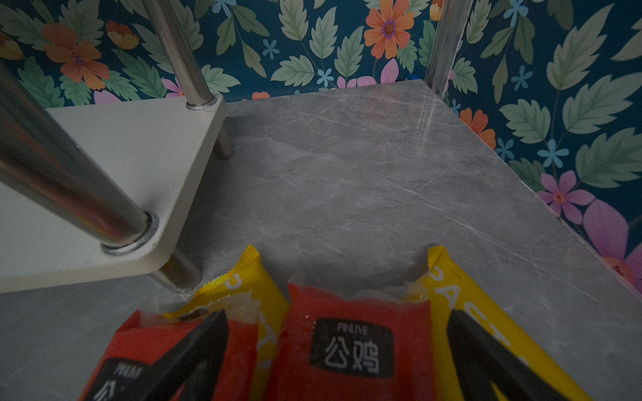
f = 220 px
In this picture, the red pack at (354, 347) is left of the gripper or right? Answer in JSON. {"estimate": "right"}
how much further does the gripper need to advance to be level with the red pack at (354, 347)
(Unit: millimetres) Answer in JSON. {"estimate_mm": 5}
